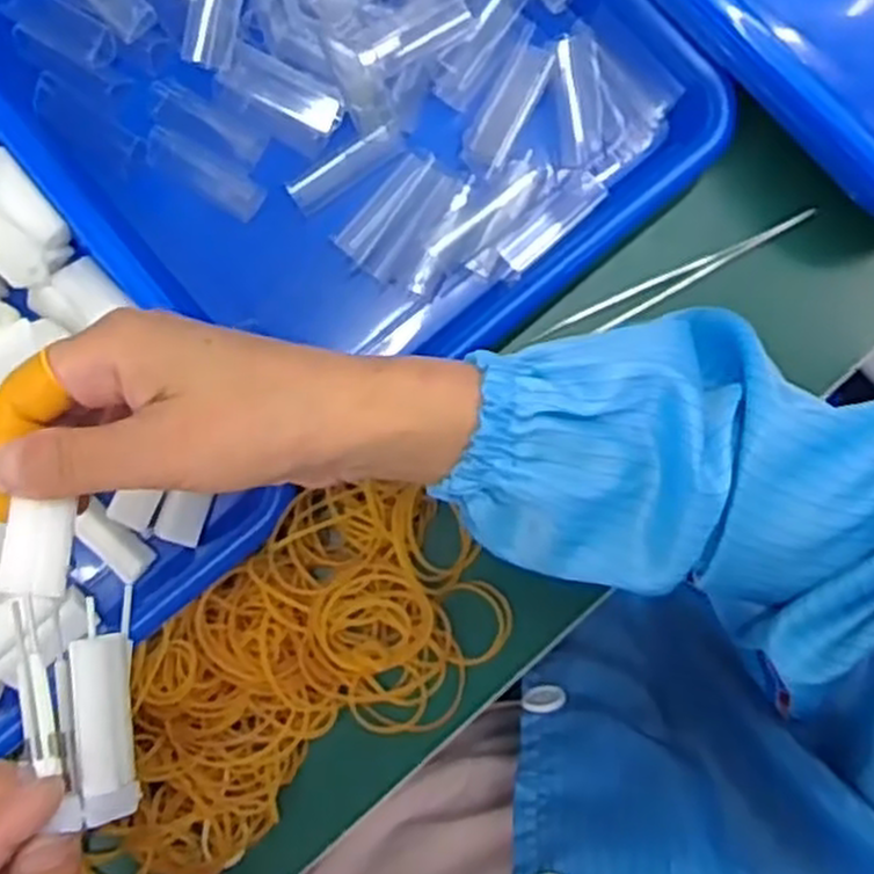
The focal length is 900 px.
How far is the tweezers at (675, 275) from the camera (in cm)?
38.7
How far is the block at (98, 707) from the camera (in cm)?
27.9
